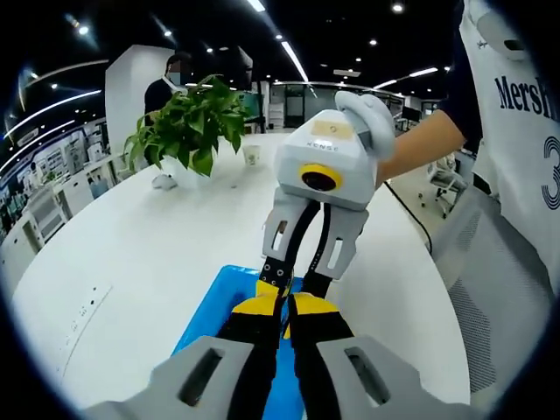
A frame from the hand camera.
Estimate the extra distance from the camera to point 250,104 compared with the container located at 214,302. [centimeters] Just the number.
131.5
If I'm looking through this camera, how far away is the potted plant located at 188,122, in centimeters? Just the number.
35.4
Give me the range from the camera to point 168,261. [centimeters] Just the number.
27.9
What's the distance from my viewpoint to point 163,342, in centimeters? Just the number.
15.2
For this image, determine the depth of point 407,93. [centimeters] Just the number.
431.4
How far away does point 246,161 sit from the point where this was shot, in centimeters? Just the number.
68.7
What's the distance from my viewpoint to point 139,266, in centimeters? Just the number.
25.7
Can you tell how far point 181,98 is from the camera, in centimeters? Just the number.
39.9
